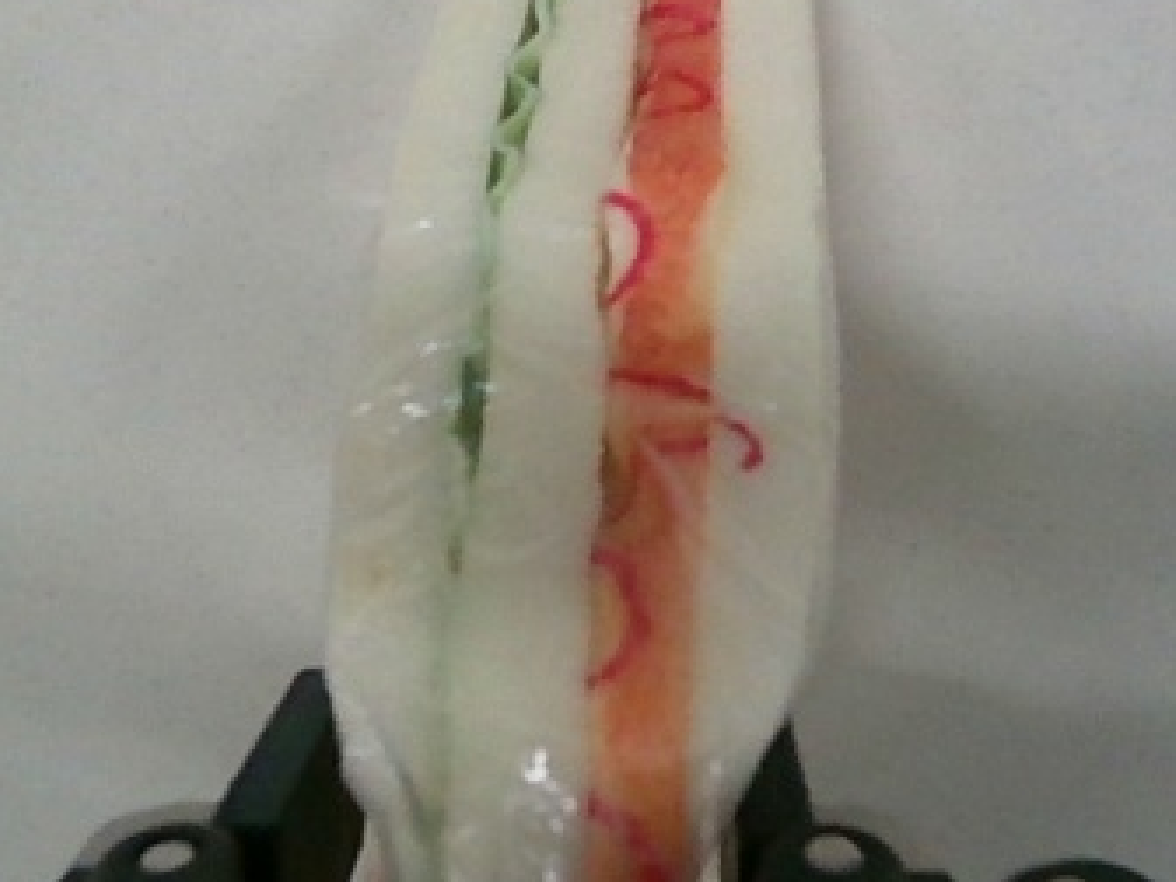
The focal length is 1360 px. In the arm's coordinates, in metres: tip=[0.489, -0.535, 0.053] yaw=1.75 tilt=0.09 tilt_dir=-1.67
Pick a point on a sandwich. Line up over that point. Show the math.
Sandwich: pixel (586, 460)
Going straight down, the gripper lands at: (546, 736)
Error right in the picture ~ 0.010 m
Error up in the picture ~ 0.042 m
Picture right, in the arm's axes = (cos(yaw), sin(yaw)) = (cos(1.75), sin(1.75)) = (-0.178, 0.984)
Picture up, in the arm's axes = (-sin(yaw), cos(yaw)) = (-0.984, -0.178)
Move = error right * picture right + error up * picture up = 0.010 * (-0.178, 0.984) + 0.042 * (-0.984, -0.178) = (-0.043, 0.002) m
Target = tip + move = (0.489, -0.535) + (-0.043, 0.002) = (0.446, -0.533) m
Distance to move = sqrt((-0.043)**2 + 0.002**2) = 0.043 m
Lined up to begin with (within 0.02 m)? 0.043 >= 0.02, so no
